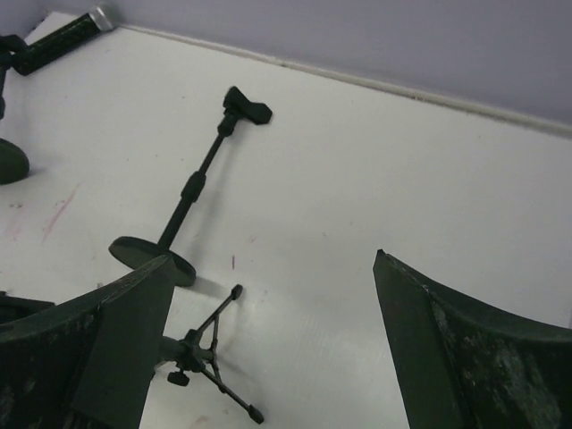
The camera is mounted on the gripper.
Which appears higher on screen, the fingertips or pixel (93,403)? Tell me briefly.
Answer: The fingertips are higher in the image.
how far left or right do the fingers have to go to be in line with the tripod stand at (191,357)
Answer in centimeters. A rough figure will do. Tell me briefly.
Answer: Best guess: 9 centimetres left.
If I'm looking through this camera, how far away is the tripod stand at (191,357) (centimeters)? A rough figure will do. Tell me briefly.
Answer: Roughly 34 centimetres from the viewpoint.
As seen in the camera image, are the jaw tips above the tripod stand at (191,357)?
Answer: Yes.
